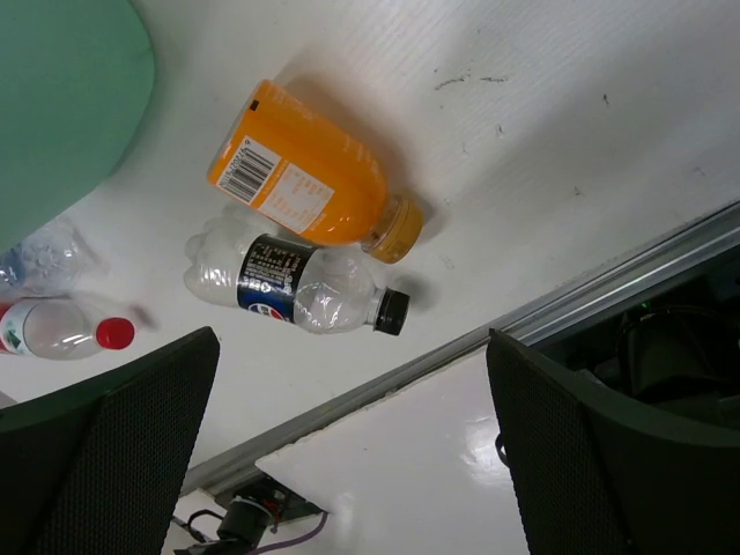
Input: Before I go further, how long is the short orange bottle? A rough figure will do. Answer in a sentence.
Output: I'd guess 5in.
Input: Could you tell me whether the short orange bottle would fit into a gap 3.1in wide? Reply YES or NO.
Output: YES
